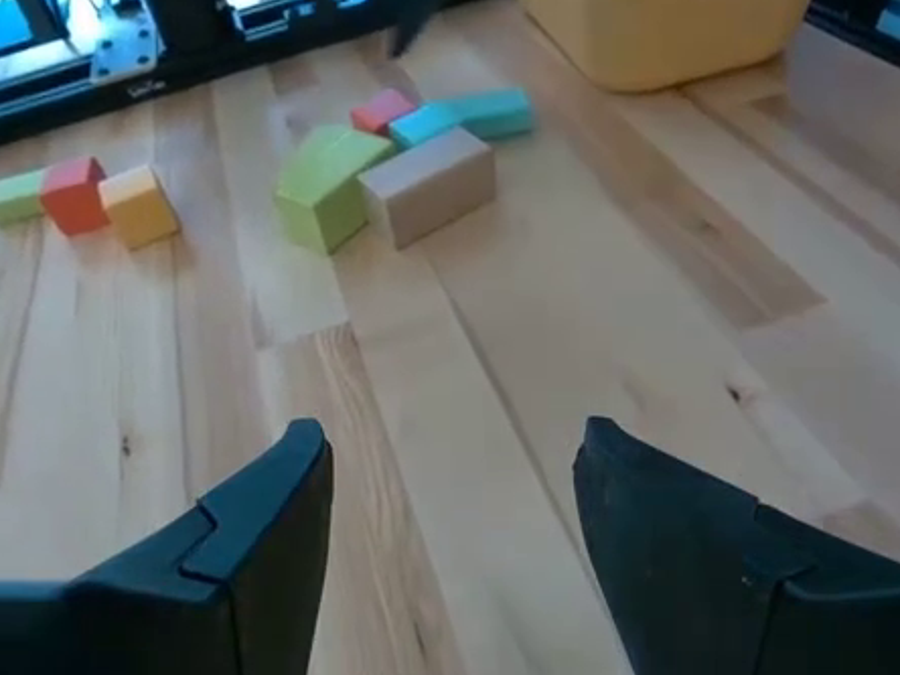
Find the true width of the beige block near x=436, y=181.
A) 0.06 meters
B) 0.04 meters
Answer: B) 0.04 meters
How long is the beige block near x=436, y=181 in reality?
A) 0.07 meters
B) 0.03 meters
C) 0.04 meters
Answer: A) 0.07 meters
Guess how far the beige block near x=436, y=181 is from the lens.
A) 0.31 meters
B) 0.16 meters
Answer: A) 0.31 meters
